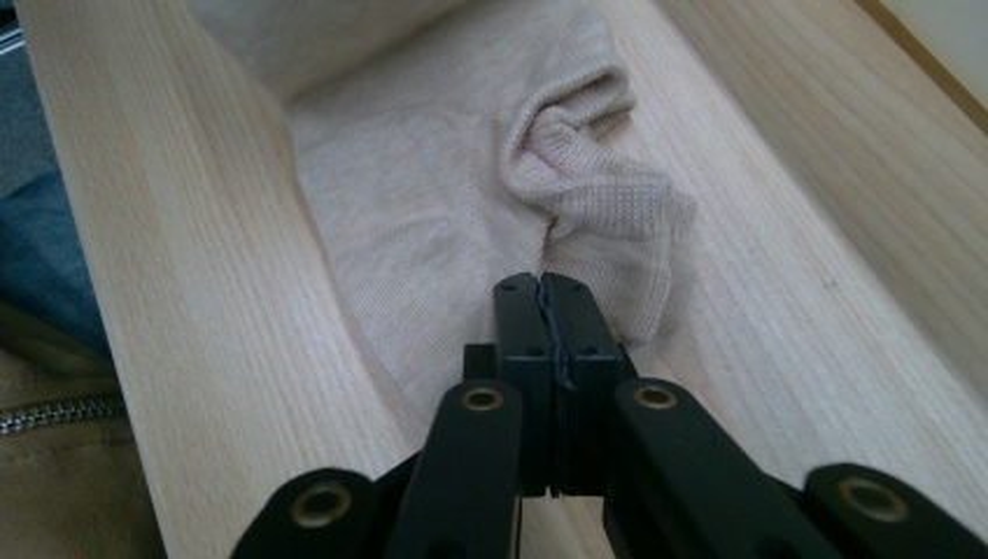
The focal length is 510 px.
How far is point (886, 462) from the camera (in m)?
0.103
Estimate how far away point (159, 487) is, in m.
0.114
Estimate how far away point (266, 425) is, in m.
0.116
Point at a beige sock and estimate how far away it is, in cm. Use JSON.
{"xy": [464, 185], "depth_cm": 11.7}
